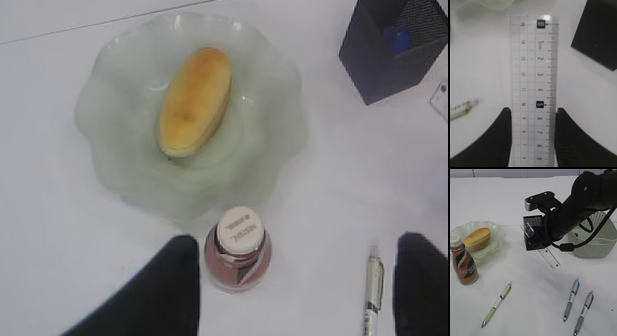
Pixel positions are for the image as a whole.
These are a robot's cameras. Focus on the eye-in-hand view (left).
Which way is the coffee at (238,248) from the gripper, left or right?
Easy: left.
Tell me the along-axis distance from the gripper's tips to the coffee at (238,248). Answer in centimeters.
20.4 cm ahead.
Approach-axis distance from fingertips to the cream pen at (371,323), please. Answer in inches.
That'd be 11.7 in.
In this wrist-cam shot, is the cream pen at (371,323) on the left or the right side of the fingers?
Should be right.
